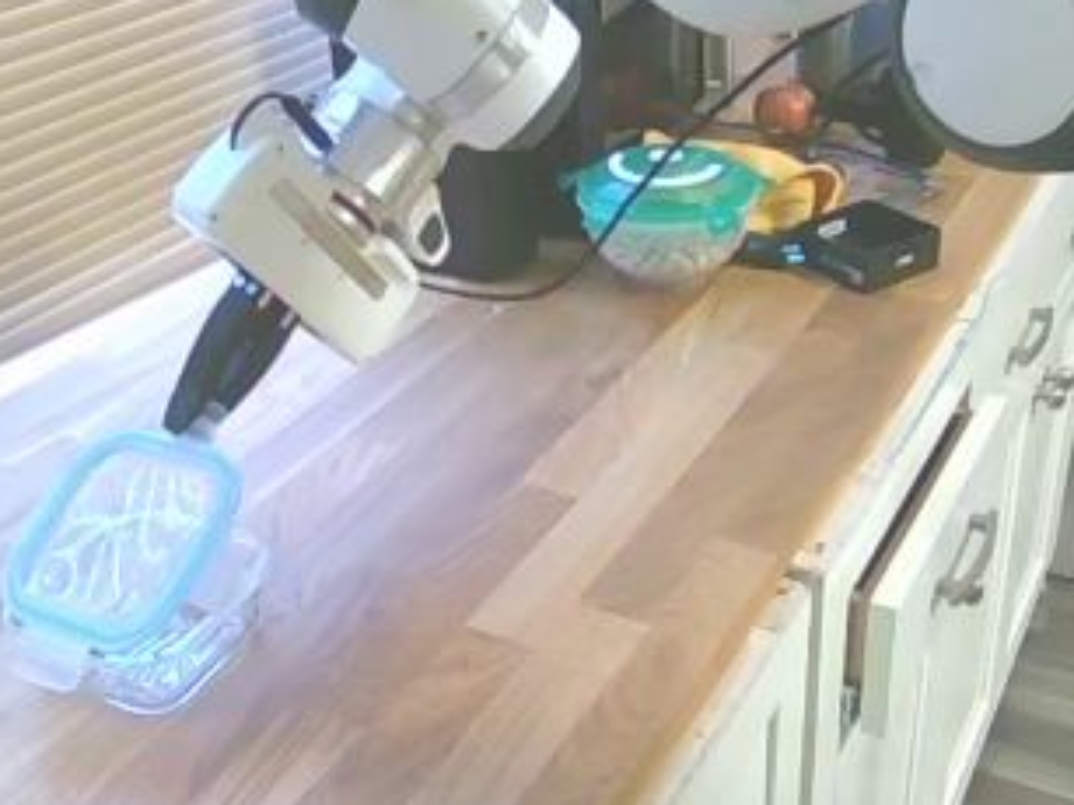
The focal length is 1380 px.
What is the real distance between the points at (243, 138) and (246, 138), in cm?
0.2
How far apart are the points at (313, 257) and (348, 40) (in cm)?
14.5
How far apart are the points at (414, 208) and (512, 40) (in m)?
0.145
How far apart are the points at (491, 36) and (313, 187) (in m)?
0.146
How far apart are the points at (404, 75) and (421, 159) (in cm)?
8.7
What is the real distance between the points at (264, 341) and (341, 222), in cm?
8.6
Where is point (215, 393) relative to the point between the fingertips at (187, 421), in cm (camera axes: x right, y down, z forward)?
1.8, -1.7, -0.6
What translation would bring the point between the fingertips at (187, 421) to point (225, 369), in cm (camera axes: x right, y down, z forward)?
2.5, -3.2, -0.7
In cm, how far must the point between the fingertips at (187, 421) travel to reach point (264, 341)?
6.6
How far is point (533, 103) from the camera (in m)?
0.771
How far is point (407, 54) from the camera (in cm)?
75.0
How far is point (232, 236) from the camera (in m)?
0.781
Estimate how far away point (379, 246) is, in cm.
87.4
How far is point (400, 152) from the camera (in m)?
0.831
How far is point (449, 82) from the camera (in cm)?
76.0
